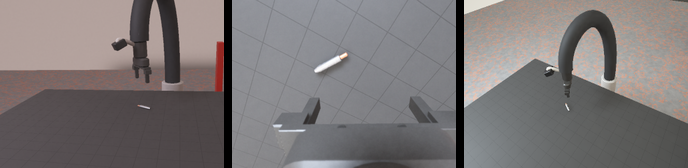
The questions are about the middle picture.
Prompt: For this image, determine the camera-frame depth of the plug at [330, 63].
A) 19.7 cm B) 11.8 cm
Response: A

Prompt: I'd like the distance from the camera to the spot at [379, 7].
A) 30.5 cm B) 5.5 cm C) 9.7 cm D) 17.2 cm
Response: D

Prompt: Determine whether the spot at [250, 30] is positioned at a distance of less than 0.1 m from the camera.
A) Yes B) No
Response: B

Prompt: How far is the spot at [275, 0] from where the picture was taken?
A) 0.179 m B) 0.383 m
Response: A

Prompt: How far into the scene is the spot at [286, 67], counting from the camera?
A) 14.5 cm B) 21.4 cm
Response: B

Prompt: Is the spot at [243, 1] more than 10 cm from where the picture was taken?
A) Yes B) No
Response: A

